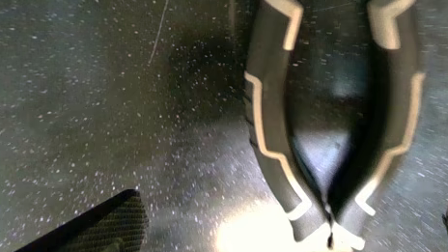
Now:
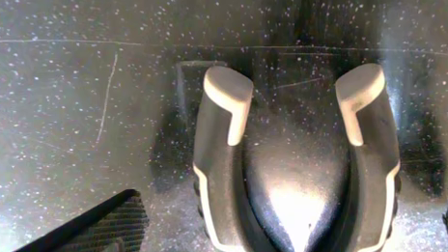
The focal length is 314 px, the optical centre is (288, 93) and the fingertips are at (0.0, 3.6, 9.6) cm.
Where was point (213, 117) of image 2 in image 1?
[272, 24]
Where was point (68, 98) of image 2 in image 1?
[125, 20]
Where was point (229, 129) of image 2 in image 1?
[285, 34]
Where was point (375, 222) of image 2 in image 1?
[402, 124]
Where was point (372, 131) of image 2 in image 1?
[404, 37]
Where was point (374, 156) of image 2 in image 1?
[405, 59]
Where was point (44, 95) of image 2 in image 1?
[103, 17]
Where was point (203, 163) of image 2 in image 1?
[259, 69]
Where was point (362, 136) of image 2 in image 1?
[398, 39]
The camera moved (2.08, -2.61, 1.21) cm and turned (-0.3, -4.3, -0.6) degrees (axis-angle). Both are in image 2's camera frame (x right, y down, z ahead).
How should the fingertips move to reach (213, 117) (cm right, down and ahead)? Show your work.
Match in image 1: (272, 24)
Lens distortion: small
Corrected for the turn = (272, 24) rotated by (0.3, 4.3, 0.6) degrees = (296, 22)
Parallax in y = 22 − 117 = -95 px
Pixels from centre = 22 − 93 = -71 px
Depth = (focal length × move down − pixels from centre × move ahead) ÷ parallax = (314 × (-2.61) − (-71) × 1.21) ÷ (-95) = (-819.54 − (-85.91)) ÷ (-95) = -733.63 ÷ (-95) = 7.7 cm
Right of the camera = (x − centre x) × depth ÷ focal length = (213 − 288) × 7.7 ÷ 314 = -1.8 cm
Down from the camera = (y − centre y) × depth ÷ focal length = (117 − 93) × 7.7 ÷ 314 = 0.6 cm
Offset = (right, down, depth) − fingertips = (-1.8, 0.6, 7.7) − (0.0, 3.6, 9.6) = (-1.8, -3.0, -1.9) cm
If I closed now, would that point be between the fingertips? no
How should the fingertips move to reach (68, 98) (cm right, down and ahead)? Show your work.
Match in image 1: (125, 20)
Lens distortion: small
Corrected for the turn = (125, 20) rotated by (0.3, 4.3, 0.6) degrees = (154, 19)
Parallax in x = 154 − 68 = 86 px
Pixels from centre = 154 − 288 = -134 px
Depth = (focal length × move right − pixels from centre × move ahead) ÷ parallax = (314 × 2.08 − (-134) × 1.21) ÷ 86 = (653.12 − (-162.14)) ÷ 86 = 815.26 ÷ 86 = 9.5 cm
Right of the camera = (x − centre x) × depth ÷ focal length = (68 − 288) × 9.5 ÷ 314 = -6.7 cm
Down from the camera = (y − centre y) × depth ÷ focal length = (98 − 93) × 9.5 ÷ 314 = 0.2 cm
Offset = (right, down, depth) − fingertips = (-6.7, 0.2, 9.5) − (0.0, 3.6, 9.6) = (-6.7, -3.4, -0.1) cm
If I closed now, would that point be between the fingertips? no
